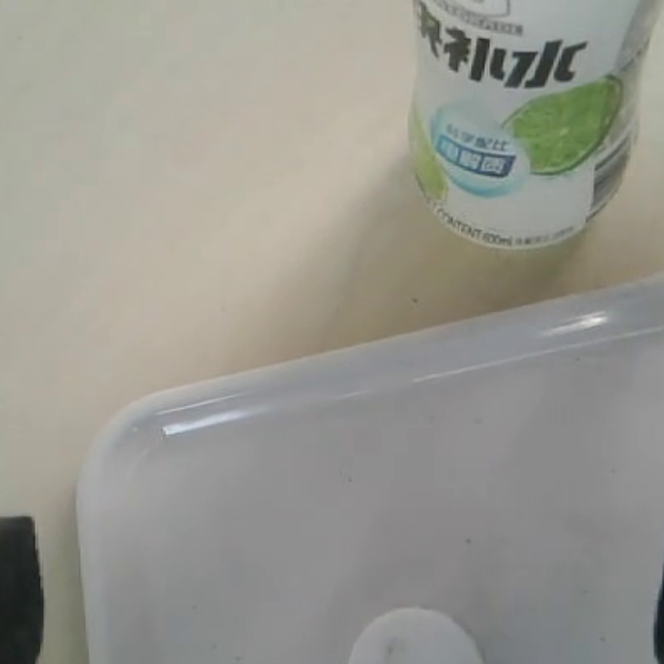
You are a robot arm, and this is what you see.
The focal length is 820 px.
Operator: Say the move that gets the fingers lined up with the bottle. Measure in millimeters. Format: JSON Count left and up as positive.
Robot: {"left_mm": -39, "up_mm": 58}
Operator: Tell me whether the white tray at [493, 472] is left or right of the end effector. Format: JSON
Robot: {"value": "right"}
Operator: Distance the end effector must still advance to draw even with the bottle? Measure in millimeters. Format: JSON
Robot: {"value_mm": 100}
